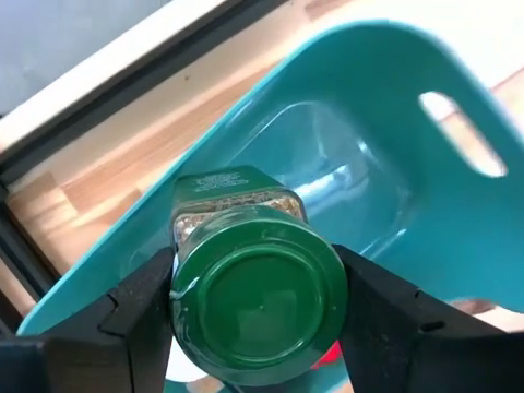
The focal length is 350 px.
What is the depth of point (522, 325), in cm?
30.7
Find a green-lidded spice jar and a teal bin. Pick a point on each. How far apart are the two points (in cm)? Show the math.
Green-lidded spice jar: at (240, 272), depth ≈ 8.4 cm
Teal bin: at (432, 197), depth ≈ 25.7 cm
Difference in the image plane ≈ 15.3 cm
Depth difference = 25.7 - 8.4 = 17.3 cm
Total distance = √(difference in the image plane² + depth difference²) = √(15.3² + 17.3²) = 23.1 cm
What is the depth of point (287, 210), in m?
0.111
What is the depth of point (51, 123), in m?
0.267
